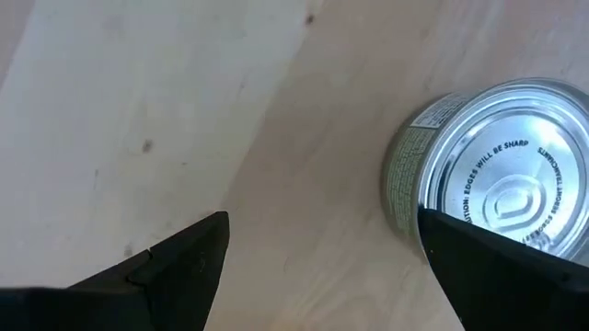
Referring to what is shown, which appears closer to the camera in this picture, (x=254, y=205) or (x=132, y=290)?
(x=132, y=290)

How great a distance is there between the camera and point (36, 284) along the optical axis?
13.0 centimetres

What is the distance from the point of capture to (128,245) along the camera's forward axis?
0.13m

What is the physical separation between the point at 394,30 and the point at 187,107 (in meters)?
0.09

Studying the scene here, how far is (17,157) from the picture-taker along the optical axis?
11.9 centimetres

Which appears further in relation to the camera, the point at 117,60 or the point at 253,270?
the point at 253,270

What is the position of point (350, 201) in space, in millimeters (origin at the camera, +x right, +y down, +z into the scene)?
(25, 16, 142)

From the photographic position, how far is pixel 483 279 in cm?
7.5

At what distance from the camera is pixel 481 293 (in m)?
0.08

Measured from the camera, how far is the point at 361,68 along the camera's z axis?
5.10 inches

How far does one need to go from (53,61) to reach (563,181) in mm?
204

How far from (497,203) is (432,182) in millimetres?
30

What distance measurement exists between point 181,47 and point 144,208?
0.07 m

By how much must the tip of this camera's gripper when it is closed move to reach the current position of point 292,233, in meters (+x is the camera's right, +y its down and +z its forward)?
(-0.012, 0.011, 0.031)

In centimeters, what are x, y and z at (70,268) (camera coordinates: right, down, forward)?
(-10.0, 4.4, 13.0)

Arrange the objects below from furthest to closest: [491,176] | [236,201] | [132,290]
1. [236,201]
2. [491,176]
3. [132,290]

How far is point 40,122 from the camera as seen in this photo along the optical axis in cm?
11.7

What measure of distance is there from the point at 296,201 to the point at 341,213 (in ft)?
0.07

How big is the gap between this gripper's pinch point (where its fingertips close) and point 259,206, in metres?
0.04

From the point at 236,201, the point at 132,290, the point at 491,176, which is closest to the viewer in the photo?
the point at 132,290

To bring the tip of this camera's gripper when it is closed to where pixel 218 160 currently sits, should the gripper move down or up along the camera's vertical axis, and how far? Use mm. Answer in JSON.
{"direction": "up", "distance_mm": 23}

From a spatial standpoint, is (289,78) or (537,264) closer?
(537,264)

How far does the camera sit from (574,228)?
11.9 centimetres

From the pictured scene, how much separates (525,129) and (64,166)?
0.18m

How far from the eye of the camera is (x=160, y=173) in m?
0.13

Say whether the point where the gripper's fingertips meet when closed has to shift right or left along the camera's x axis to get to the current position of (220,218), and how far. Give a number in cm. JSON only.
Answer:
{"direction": "left", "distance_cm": 3.6}

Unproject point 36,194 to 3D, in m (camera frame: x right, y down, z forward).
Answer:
(-0.108, 0.011, 0.122)
